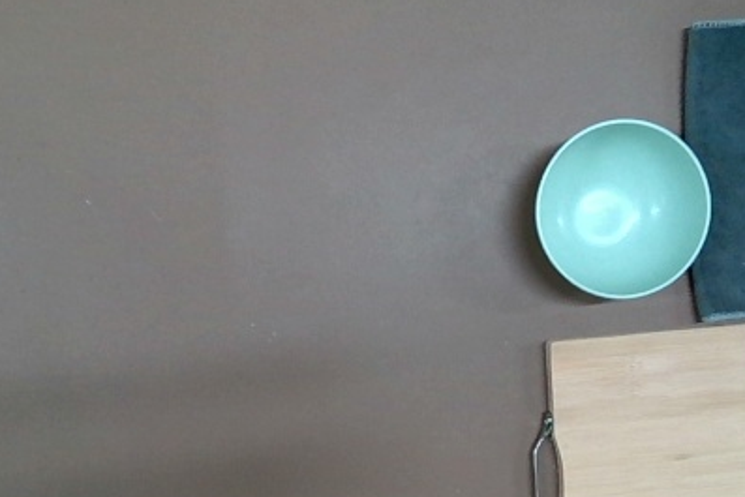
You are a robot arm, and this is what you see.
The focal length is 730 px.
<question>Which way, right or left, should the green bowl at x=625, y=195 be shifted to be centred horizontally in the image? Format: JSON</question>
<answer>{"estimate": "left"}</answer>
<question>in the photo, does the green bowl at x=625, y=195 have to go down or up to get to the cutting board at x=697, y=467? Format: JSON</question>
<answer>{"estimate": "down"}</answer>
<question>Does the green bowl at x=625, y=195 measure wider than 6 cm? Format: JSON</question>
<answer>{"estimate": true}</answer>
